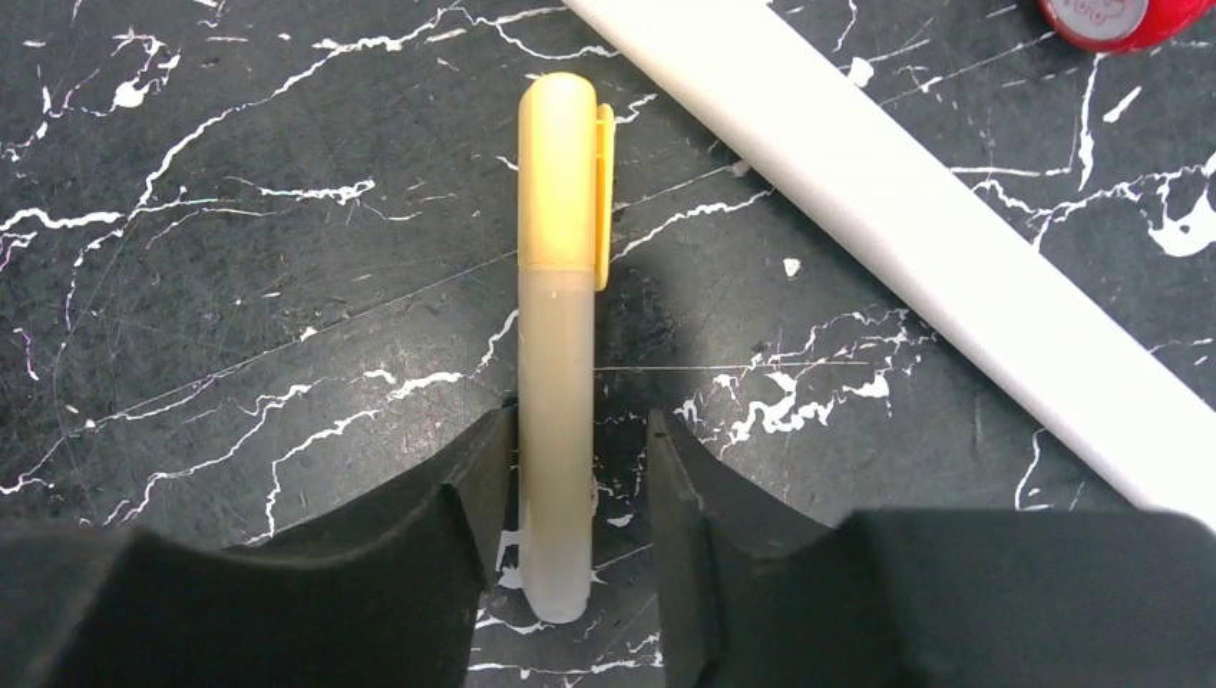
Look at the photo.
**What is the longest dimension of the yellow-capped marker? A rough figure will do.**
12 centimeters

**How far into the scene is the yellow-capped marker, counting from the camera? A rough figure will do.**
13 centimeters

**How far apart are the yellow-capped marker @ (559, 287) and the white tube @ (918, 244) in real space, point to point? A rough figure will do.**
8 centimeters

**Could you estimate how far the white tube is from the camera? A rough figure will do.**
13 centimeters

